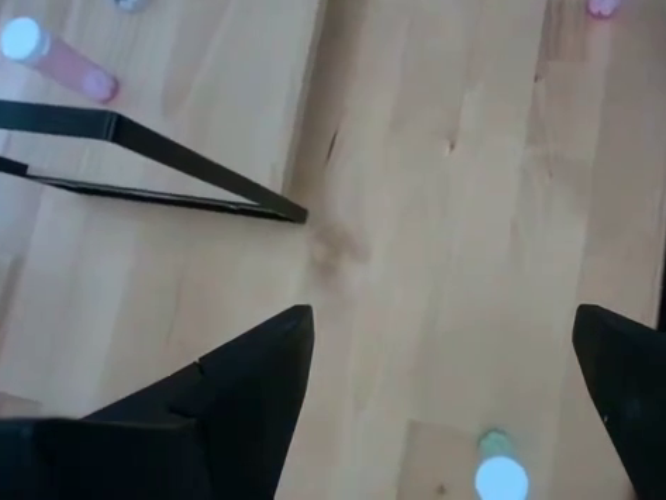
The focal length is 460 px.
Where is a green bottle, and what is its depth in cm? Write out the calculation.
Pixel: (499, 471)
Endpoints: (478, 464), (520, 464)
Span in pixels = 520 − 478 = 42 px
Actual span ≈ 2.1 cm
Distance from the camera = focal length × actual span / span in pixels = 460 × 2.1 / 42 = 23.0 cm
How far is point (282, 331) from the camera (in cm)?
8.8
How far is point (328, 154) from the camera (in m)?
0.336
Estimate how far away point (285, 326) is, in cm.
9.1
